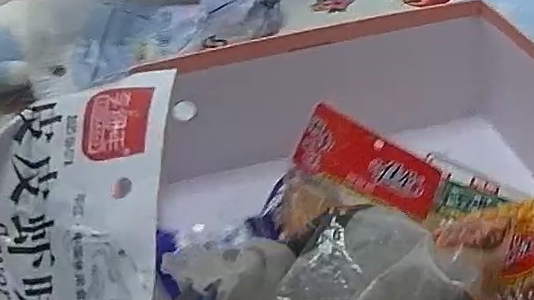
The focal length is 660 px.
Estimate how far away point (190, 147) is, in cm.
56.3
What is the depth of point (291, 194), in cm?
43.6
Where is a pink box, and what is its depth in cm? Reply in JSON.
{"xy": [443, 77], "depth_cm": 57.9}
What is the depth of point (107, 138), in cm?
22.6
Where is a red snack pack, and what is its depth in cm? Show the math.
Location: (335, 150)
Edge pixels: (304, 133), (435, 195)
Apparent span = sqrt((435 - 304)**2 + (195 - 133)**2) = 145 px
Real span ~ 10.3 cm
Distance from the camera = focal length * real span / apparent span = 660 * 10.3 / 145 = 46.9 cm
